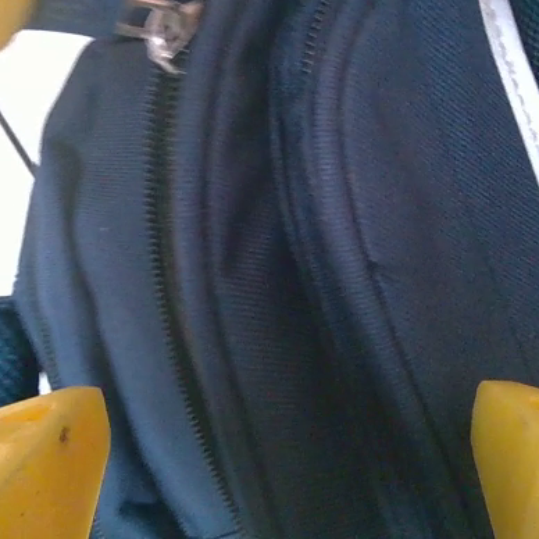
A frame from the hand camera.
Before approaching the metal zip slider at pixel [168, 28], the arm must first move 2.2 centimetres to the left and 5.8 centimetres up.
Before approaching the bag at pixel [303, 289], the arm must first move 0.3 centimetres to the right and 1.2 centimetres up.
Before approaching the zipper at pixel [168, 79], the arm must first move 2.2 centimetres to the left and 4.9 centimetres up.
Ignoring sideways offset, the metal zip slider at pixel [168, 28] is ahead of the fingertips along the tool axis by 3.5 centimetres.
Projected onto the approach axis, the distance from the fingertips to the bag comes to 1.9 centimetres.
From the lens, the zipper at pixel [168, 79] is about 10.1 centimetres away.
